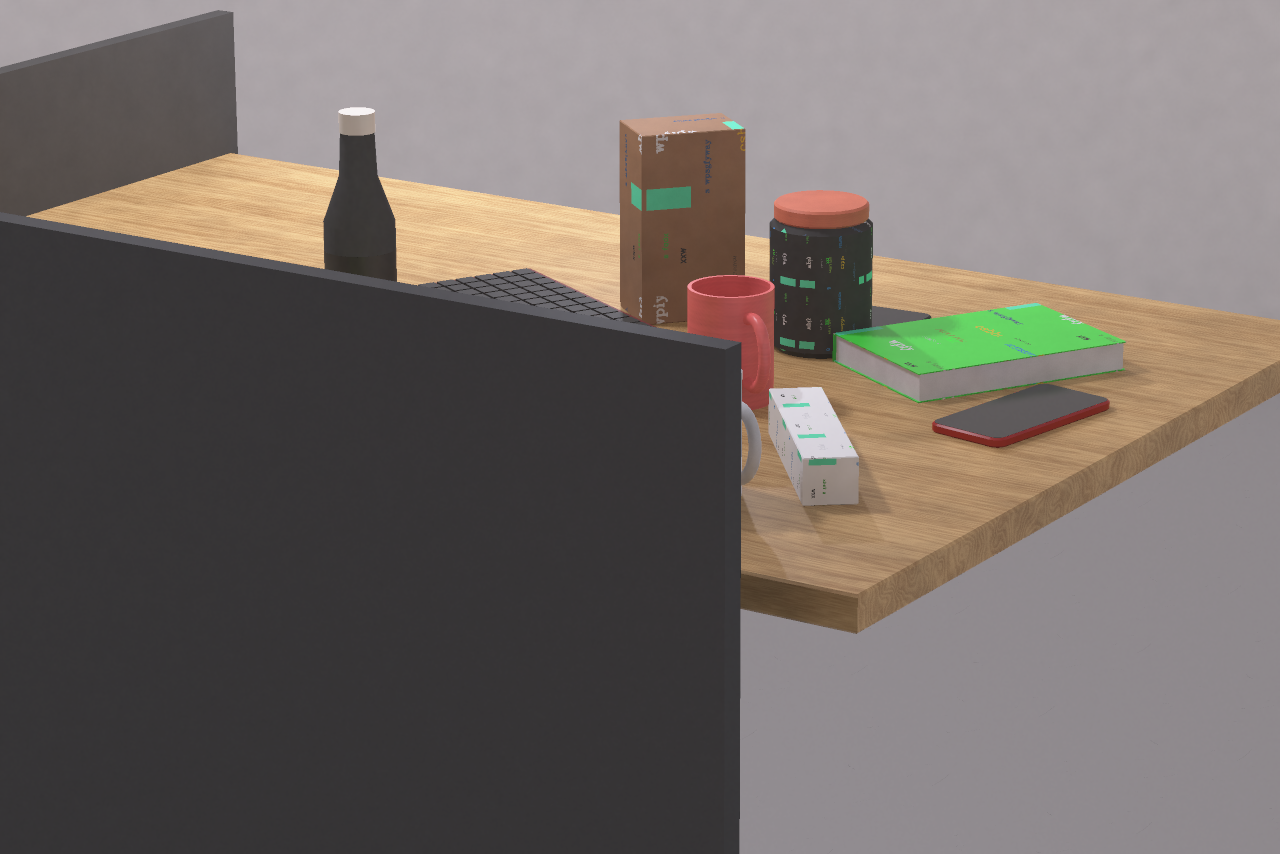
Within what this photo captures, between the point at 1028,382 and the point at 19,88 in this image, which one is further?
the point at 19,88

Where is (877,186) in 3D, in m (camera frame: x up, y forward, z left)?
(0.391, 6.598, -0.386)

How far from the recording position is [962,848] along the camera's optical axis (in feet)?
15.284

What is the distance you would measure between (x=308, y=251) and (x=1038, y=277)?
9.851 feet

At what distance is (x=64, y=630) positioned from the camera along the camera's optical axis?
10.046 ft

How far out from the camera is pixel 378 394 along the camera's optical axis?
283.3 centimetres

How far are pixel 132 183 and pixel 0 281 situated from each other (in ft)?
3.523

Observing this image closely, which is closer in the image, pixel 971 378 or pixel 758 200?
pixel 971 378

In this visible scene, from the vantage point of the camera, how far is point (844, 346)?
3.438 m

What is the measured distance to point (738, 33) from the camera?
651.3cm

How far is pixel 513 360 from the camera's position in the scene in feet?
9.054

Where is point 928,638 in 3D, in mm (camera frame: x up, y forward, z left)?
(-277, 5325, -379)

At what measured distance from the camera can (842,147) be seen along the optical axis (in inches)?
258.92

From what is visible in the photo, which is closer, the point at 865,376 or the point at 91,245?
the point at 91,245

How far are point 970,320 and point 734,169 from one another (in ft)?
0.820

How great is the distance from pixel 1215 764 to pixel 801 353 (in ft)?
5.299

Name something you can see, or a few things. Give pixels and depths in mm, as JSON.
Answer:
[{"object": "book", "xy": [978, 352], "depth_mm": 3390}, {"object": "jar", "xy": [820, 269], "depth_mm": 3434}]

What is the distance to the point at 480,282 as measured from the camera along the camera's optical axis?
143.31 inches
